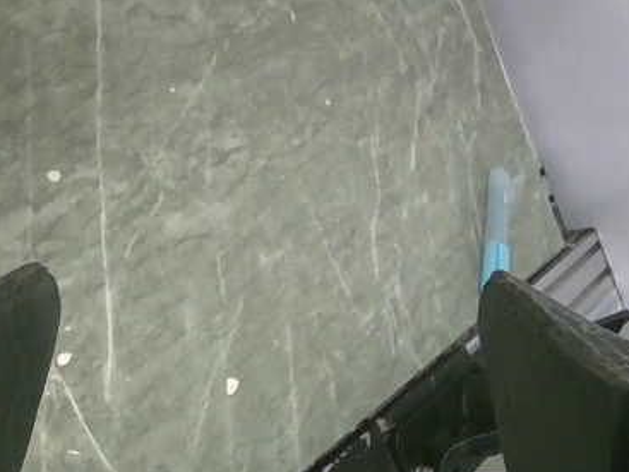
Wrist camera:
Prompt: Next: depth of the point at (533, 7) minus depth of the point at (141, 186). In centimeters, please. Just the number.
Response: 31.4

Prompt: Estimate how far the point at (266, 306) lies from the point at (139, 165) in the physical scene. In centimeters, please. Just the number.
Response: 11.9

Prompt: For my depth test, please say which of the point at (245, 7) and the point at (528, 452) is the farther object.
Response: point at (245, 7)

Prompt: Could you tell me how far apart the point at (201, 302) and the point at (528, 452) really are in centimeters? Just the number.
Response: 33.1

Prompt: Please tell me the depth of the point at (139, 165) as seen from the camera. In centimeters, please. Just the number.
Response: 42.0

Prompt: distance from the point at (245, 7) to the point at (533, 7) in centimeters? Just the number.
Response: 36.4

